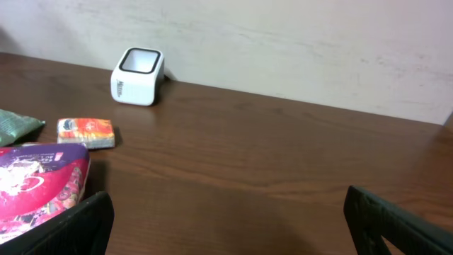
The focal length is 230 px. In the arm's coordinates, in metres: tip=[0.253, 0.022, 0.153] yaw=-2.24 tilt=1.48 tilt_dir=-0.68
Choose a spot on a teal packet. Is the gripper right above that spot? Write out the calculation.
Teal packet: pixel (18, 125)
Spot straight below the gripper: below the picture
Error right in the picture ≈ -0.282 m
Error up in the picture ≈ 0.214 m
Picture right, in the arm's axes = (cos(yaw), sin(yaw)) = (cos(-2.24), sin(-2.24)) = (-0.620, -0.784)
Picture up, in the arm's axes = (-sin(yaw), cos(yaw)) = (0.784, -0.620)
Move = error right × picture right + error up × picture up = -0.282 × (-0.620, -0.784) + 0.214 × (0.784, -0.620) = (0.343, 0.088) m
Goal = tip + move = (0.253, 0.022) + (0.343, 0.088) = (0.596, 0.110) m
Length of the move = √(0.343² + 0.088²) = 0.354 m
Lined up (within 0.02 m)? 0.354 ≥ 0.02, so no
